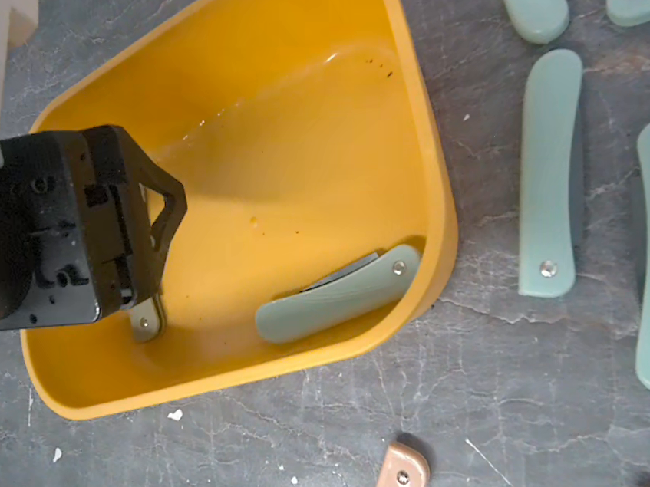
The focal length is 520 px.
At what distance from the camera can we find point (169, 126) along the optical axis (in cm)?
33.4

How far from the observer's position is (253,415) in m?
0.297

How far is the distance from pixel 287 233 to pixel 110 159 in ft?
0.368

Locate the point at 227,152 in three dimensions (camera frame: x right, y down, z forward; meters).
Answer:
(-0.060, -0.052, 0.323)

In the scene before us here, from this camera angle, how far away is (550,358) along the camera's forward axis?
0.728ft

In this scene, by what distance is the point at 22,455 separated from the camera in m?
0.402

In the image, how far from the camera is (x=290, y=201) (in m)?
0.296

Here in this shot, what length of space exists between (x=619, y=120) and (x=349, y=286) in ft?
0.466

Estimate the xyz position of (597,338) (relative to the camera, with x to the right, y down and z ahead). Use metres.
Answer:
(0.115, 0.038, 0.214)

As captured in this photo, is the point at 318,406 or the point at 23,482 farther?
the point at 23,482

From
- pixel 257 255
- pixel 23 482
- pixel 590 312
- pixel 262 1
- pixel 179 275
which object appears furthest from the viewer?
pixel 23 482

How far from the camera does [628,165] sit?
214 millimetres

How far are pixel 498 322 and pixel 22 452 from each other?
37.4cm

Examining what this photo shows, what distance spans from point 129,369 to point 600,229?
0.266 m

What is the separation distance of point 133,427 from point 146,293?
172mm

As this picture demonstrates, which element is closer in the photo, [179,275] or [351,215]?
[351,215]

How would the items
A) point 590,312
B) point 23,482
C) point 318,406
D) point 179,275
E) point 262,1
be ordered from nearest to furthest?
point 590,312
point 262,1
point 318,406
point 179,275
point 23,482

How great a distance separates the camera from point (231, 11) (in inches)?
10.20

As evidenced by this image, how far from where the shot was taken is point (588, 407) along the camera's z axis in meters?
0.213

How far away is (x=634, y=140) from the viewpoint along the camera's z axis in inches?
8.39

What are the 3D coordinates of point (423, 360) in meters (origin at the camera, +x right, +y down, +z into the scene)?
(0.049, 0.054, 0.250)

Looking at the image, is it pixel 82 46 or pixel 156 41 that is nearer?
pixel 156 41

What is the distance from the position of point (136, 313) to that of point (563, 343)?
0.817 feet
